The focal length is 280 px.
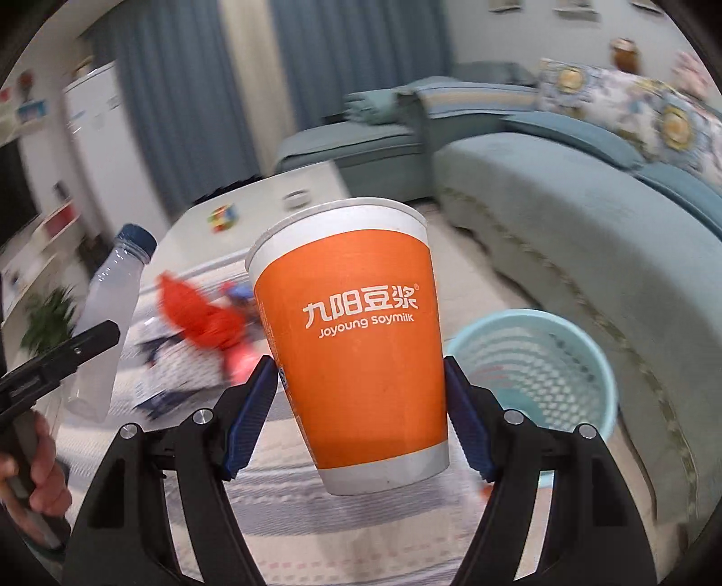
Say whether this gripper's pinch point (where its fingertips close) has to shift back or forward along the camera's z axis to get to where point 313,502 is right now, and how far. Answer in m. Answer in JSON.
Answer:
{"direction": "forward", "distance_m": 0.061}

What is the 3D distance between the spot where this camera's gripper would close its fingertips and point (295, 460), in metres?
0.167

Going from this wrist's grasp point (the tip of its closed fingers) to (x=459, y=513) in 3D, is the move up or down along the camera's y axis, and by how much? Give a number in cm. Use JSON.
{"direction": "down", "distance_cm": 14.0}

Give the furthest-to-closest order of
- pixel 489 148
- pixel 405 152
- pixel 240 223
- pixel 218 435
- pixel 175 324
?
pixel 405 152 → pixel 489 148 → pixel 240 223 → pixel 175 324 → pixel 218 435

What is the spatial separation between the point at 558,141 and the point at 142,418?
1.375 m

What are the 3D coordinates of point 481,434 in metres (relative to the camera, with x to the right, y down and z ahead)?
(0.035, 0.041, 0.067)

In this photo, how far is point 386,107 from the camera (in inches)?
49.09

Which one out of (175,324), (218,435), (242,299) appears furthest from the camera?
(242,299)

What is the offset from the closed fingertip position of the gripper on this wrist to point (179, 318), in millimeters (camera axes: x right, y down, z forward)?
(-202, -9, 134)

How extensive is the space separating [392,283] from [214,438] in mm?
74

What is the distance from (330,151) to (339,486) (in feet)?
4.189

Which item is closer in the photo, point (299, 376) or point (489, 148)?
point (299, 376)

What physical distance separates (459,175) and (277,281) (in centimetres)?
107.0

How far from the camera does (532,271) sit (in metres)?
0.712

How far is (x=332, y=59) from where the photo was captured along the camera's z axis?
1601 millimetres

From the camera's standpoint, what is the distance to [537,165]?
633mm

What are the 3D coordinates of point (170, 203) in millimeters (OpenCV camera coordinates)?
(-1753, -829, 2045)

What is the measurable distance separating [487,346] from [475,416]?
0.394 meters

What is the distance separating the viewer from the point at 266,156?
205.0 centimetres

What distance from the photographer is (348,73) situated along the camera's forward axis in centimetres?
169.7

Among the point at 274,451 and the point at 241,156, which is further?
the point at 241,156

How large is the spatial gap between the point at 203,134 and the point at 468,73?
2174mm

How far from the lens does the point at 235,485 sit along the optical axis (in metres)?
0.206

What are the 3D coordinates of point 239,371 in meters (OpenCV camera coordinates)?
(-0.141, 0.091, 0.294)

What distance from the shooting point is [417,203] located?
1459 mm

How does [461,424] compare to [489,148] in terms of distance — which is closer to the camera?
[461,424]

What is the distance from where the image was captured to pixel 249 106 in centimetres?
174.1
